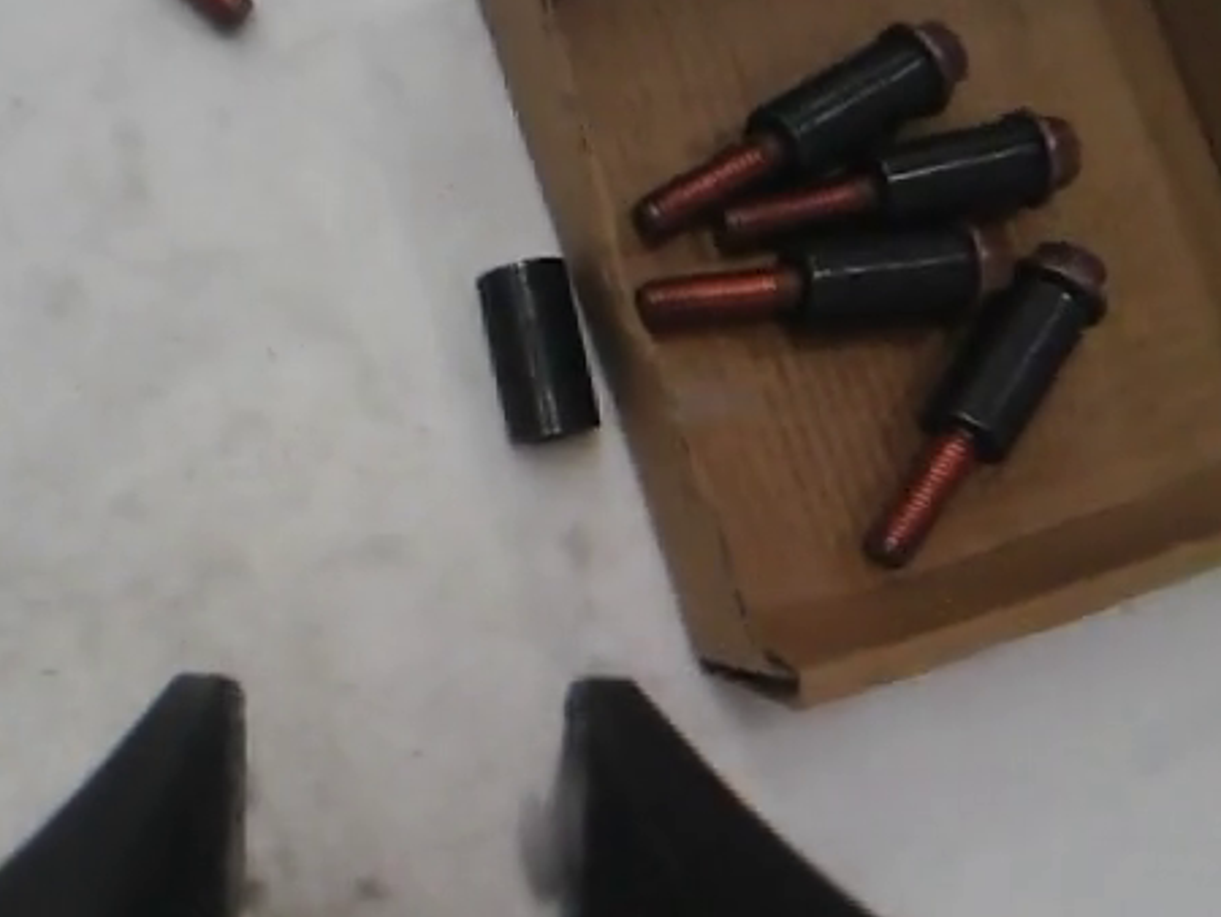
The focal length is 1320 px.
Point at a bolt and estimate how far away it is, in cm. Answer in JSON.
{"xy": [1010, 362], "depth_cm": 25.9}
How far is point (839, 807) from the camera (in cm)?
25.8
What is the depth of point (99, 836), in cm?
8.7
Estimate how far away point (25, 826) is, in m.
0.23
